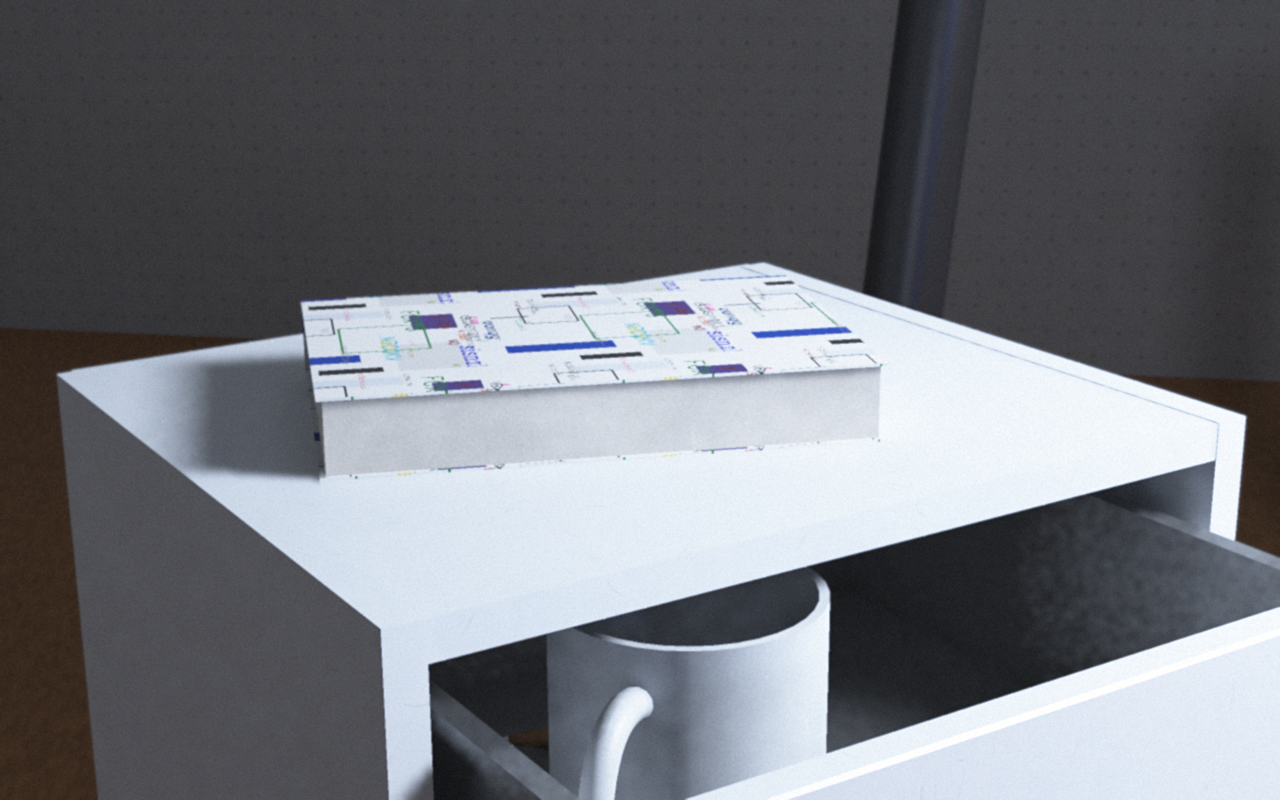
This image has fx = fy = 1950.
pixel (338, 614) depth estimate: 519 millimeters
depth of the book seen at (581, 376): 618 millimeters
the book seen at (581, 376) → pixel (293, 444) length: 100 millimeters
pixel (19, 734) → pixel (338, 614) length: 2466 millimeters
range pixel (98, 197) to pixel (166, 785): 4358 millimeters
farther from lens, pixel (19, 734) or pixel (98, 197): Pixel (98, 197)
pixel (300, 773) depth (from camera): 565 millimeters
